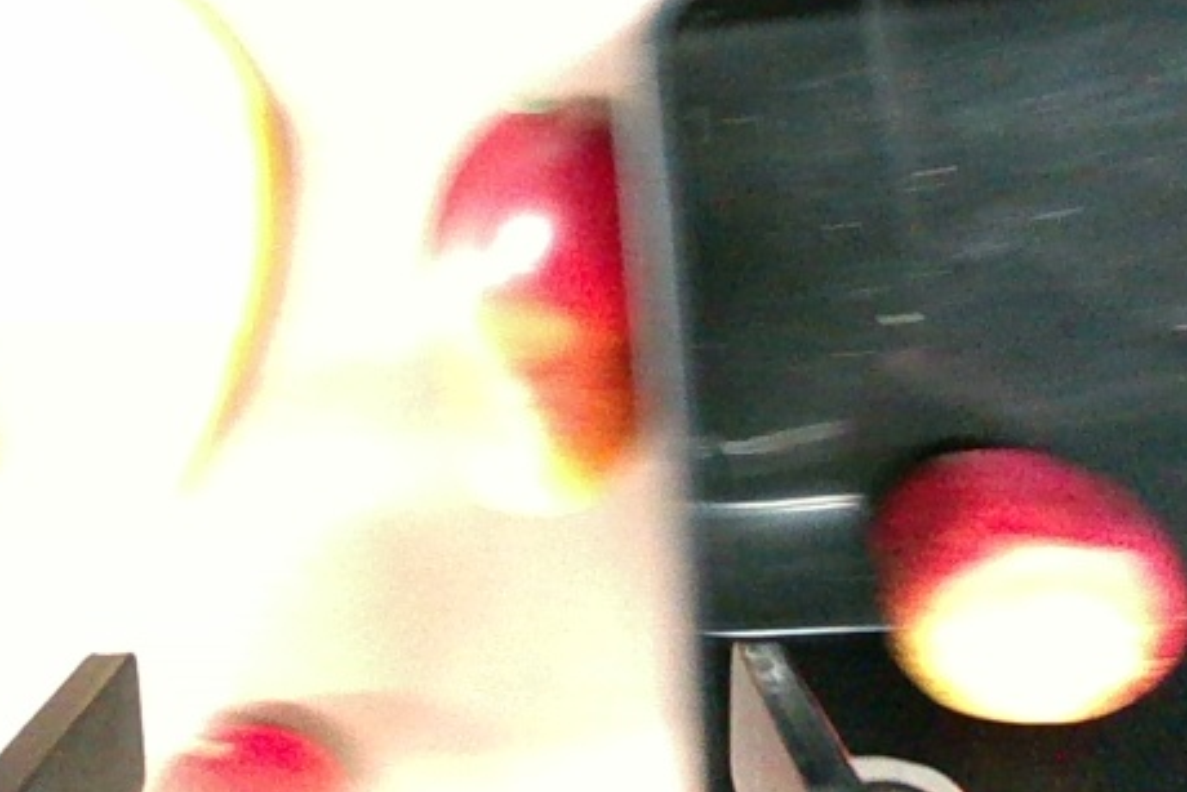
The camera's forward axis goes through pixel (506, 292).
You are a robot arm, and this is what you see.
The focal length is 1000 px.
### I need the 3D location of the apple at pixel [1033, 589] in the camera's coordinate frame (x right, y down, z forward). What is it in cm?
(13.6, 7.7, 25.7)

